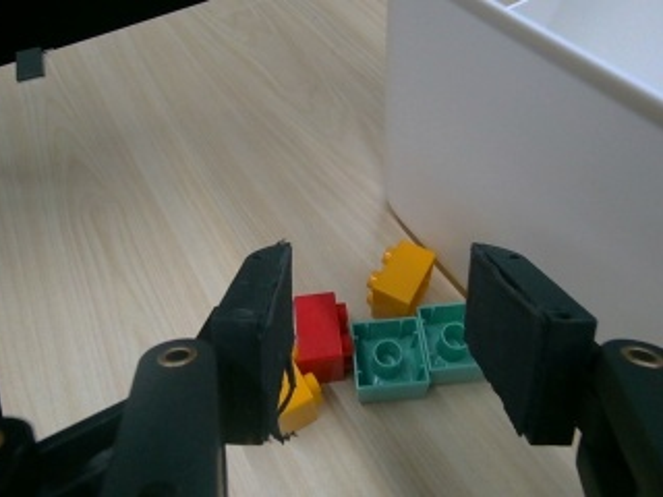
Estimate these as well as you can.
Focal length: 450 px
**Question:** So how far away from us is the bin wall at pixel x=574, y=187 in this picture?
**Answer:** About 13.1 cm

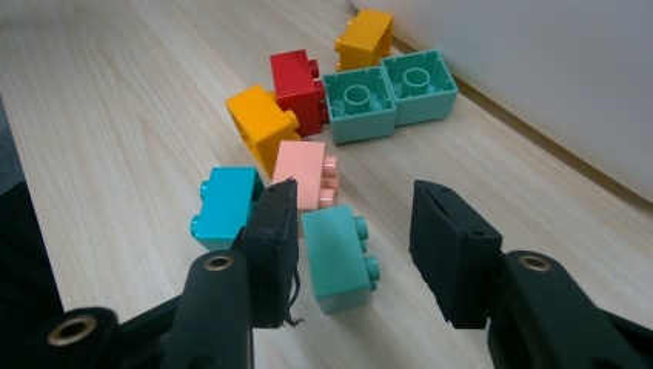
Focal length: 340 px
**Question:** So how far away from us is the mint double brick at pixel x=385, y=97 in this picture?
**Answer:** About 16.6 cm

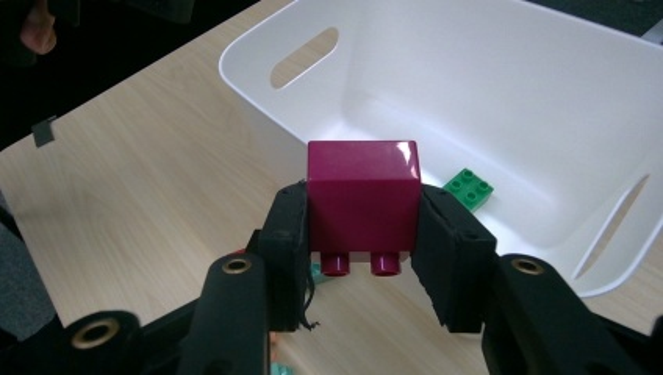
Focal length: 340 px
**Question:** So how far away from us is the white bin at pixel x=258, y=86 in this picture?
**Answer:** About 27.6 cm

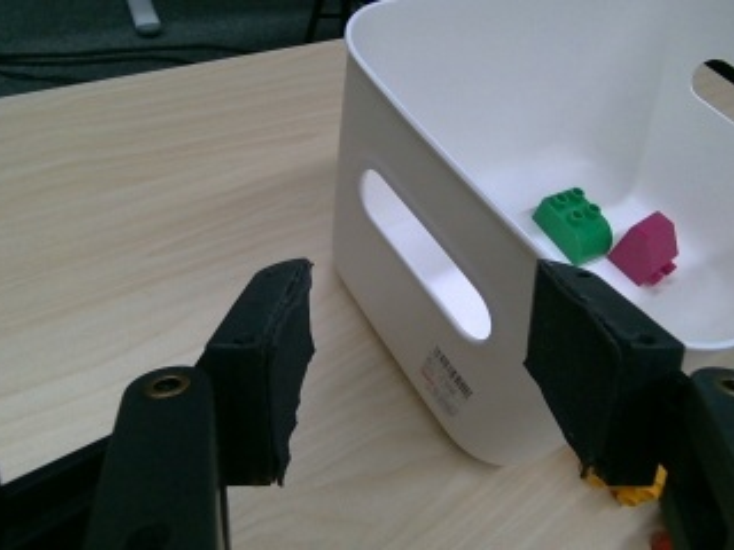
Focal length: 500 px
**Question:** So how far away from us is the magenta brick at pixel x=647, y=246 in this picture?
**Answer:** About 31.5 cm

